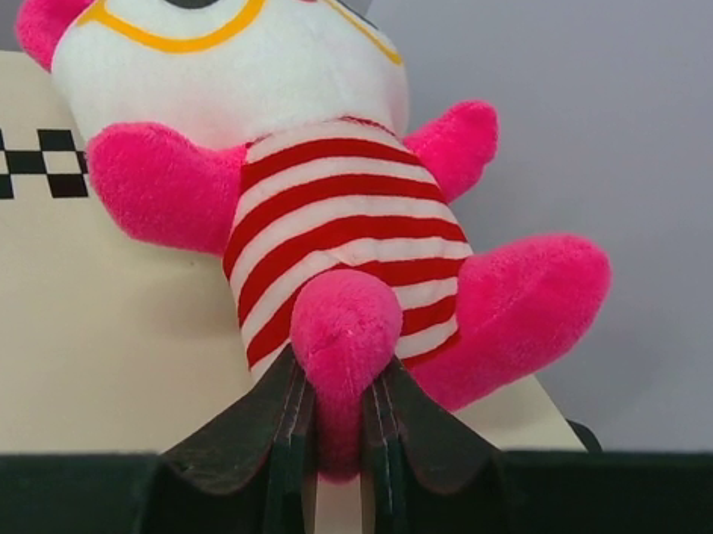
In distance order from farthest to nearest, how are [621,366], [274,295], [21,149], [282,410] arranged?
1. [621,366]
2. [21,149]
3. [274,295]
4. [282,410]

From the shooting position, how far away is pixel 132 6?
6.77 inches

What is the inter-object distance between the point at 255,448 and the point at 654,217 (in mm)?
223

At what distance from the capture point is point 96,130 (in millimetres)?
173

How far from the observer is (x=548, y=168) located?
0.29m

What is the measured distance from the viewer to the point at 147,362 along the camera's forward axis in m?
0.18

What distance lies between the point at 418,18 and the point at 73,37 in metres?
0.24

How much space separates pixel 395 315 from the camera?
125 millimetres

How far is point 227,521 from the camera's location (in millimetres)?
45

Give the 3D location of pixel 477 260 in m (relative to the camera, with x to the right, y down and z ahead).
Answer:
(0.033, -0.002, 0.162)

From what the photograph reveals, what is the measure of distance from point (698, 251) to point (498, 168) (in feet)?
0.37

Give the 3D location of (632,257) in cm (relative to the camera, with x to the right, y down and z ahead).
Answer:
(11.9, -0.4, 25.9)

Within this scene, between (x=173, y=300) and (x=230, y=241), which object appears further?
(x=173, y=300)

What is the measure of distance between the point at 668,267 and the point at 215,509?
0.807 feet

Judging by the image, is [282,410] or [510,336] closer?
[282,410]

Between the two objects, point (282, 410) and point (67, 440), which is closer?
point (282, 410)

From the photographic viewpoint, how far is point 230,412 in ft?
0.31

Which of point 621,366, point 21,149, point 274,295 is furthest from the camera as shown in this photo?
point 621,366

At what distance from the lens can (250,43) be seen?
166 millimetres

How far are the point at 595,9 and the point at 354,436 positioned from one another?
0.773ft

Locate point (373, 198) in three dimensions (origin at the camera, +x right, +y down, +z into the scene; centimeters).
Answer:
(0.4, -1.8, 16.0)

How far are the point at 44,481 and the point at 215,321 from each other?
0.17 meters

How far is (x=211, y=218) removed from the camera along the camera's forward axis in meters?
0.16
